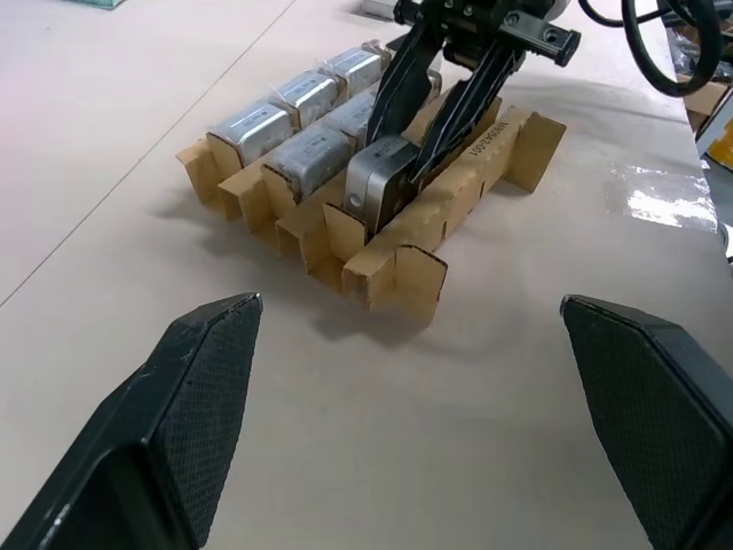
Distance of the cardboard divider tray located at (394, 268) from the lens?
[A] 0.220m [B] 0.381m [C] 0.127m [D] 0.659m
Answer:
[A]
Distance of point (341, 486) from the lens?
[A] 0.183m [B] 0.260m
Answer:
[A]
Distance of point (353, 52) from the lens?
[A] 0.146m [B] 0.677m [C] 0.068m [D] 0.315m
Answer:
[D]
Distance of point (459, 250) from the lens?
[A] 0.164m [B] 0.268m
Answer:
[B]
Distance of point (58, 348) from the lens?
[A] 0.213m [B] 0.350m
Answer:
[A]
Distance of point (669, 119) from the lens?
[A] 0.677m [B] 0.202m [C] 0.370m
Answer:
[C]
